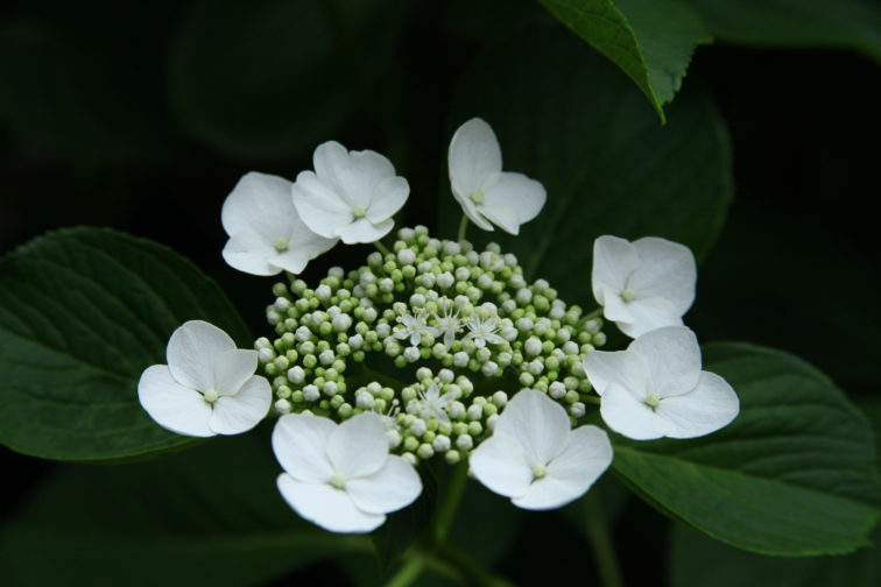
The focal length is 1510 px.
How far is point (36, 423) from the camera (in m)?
0.32
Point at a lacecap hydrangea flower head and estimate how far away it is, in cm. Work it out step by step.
Location: (432, 342)
Opposite edges: (181, 329), (731, 389)
Apparent span = √((731 - 181)² + (389 - 329)²) = 553 px
Physical span ≈ 11.0 cm
Distance from the camera = focal length × physical span / apparent span = 1510 × 11.0 / 553 = 30.0 cm
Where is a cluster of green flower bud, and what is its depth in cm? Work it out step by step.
Location: (427, 334)
Opposite edges: (255, 345), (601, 341)
Apparent span = √((601 - 255)² + (345 - 341)²) = 346 px
Physical span ≈ 7.0 cm
Distance from the camera = focal length × physical span / apparent span = 1510 × 7.0 / 346 = 30.5 cm
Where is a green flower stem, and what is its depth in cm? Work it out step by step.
Location: (451, 502)
Opposite edges: (437, 542), (464, 462)
Apparent span = √((464 - 437)² + (542 - 462)²) = 84 px
Physical span ≈ 2.0 cm
Distance from the camera = focal length × physical span / apparent span = 1510 × 2.0 / 84 = 36.0 cm
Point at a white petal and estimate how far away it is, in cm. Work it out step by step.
Location: (326, 507)
Opposite edges: (277, 483), (375, 528)
Apparent span = √((375 - 277)² + (528 - 483)²) = 108 px
Physical span ≈ 2.0 cm
Distance from the camera = focal length × physical span / apparent span = 1510 × 2.0 / 108 = 28.0 cm
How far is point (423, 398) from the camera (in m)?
0.29
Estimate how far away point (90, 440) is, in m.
0.32
